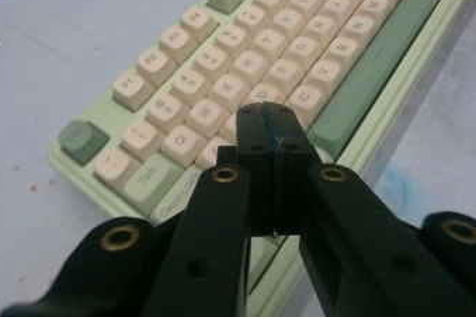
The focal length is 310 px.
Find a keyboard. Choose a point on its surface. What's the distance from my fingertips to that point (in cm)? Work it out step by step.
Where the fingertips would meet: at (259, 135), depth ≈ 10.8 cm
Keyboard: at (320, 46), depth ≈ 16.7 cm
Ahead = object depth − fingertip depth = 16.7 − 10.8 = 5.9 cm
Right of the fingertips ≈ 3.6 cm
Down from the fingertips ≈ -5.2 cm
Total distance = √(ahead² + right² + down²) = √(5.9² + 3.6² + (-5.2)²) = 8.6 cm
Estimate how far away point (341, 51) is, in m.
0.16
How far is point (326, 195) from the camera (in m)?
0.07
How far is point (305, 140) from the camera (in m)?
0.09
